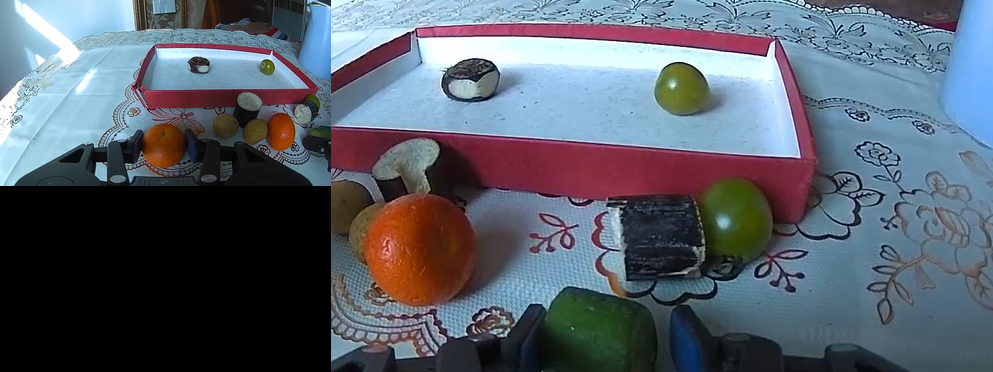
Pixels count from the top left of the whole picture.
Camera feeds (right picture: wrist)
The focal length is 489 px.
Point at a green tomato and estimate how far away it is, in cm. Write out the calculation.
Position in the image: (738, 219)
Endpoints: (729, 178), (745, 264)
Size in the image = sqrt((745 - 729)^2 + (264 - 178)^2) = 87 px
True size: about 3.5 cm
Distance from the camera = focal length * true size / size in the image = 489 * 3.5 / 87 = 19.7 cm
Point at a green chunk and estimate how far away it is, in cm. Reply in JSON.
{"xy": [601, 351], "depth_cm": 12.3}
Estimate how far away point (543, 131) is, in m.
0.29
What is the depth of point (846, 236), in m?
0.21
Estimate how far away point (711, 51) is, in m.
0.35
